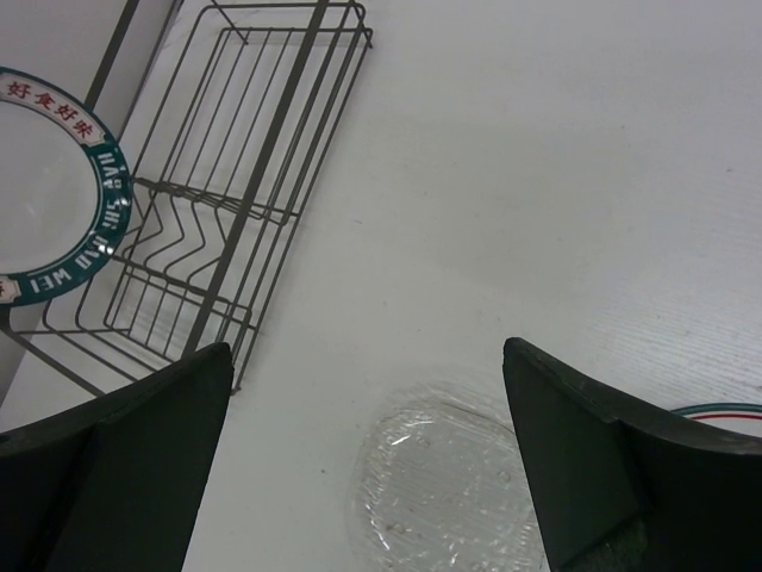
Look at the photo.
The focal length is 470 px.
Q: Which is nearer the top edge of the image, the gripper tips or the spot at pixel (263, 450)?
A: the gripper tips
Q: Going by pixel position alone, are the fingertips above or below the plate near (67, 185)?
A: below
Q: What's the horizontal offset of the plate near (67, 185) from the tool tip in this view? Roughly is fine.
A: left by 27 centimetres
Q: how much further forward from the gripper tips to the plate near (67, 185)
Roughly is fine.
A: 25 centimetres
